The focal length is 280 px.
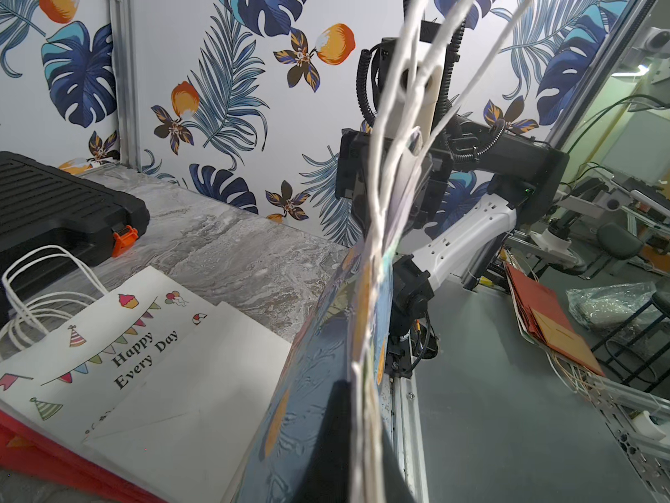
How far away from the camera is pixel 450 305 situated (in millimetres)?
714

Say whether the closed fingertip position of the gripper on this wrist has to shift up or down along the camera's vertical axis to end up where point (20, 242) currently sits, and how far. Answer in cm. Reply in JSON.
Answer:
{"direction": "up", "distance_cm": 5.8}

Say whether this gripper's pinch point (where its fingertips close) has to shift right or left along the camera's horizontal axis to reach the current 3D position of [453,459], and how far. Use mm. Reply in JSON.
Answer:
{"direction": "right", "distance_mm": 168}

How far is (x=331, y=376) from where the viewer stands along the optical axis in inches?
4.22

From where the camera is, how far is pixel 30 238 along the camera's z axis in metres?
0.422

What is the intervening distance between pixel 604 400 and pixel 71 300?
3.302 feet

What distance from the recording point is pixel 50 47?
1.886 feet

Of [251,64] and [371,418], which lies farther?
[251,64]

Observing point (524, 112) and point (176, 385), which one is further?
point (524, 112)

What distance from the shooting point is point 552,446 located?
0.472m

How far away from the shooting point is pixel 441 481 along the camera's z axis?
1.266ft

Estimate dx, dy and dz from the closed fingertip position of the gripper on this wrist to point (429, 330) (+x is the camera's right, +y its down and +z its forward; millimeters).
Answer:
(182, 101, 460)

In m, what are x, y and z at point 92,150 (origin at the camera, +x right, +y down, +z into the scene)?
(-0.613, -0.242, 0.750)

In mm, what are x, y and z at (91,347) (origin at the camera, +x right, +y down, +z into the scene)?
(-301, 111, 379)

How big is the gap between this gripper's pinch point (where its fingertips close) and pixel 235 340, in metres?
0.378

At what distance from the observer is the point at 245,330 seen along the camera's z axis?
454 mm

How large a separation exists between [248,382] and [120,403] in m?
0.137

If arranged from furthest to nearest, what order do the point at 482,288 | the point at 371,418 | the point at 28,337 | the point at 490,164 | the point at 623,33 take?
1. the point at 482,288
2. the point at 623,33
3. the point at 28,337
4. the point at 490,164
5. the point at 371,418

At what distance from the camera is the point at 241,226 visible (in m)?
0.716

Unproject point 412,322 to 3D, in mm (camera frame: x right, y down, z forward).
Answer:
(148, 124, 530)

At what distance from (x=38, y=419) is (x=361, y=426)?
1.341 ft

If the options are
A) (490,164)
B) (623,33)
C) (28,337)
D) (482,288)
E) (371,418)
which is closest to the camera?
(371,418)

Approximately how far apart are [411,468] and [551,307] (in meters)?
0.656

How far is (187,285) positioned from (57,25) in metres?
0.549

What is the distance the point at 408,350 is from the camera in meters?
0.533

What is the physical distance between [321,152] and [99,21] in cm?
54.9

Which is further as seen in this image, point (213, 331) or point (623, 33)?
point (623, 33)
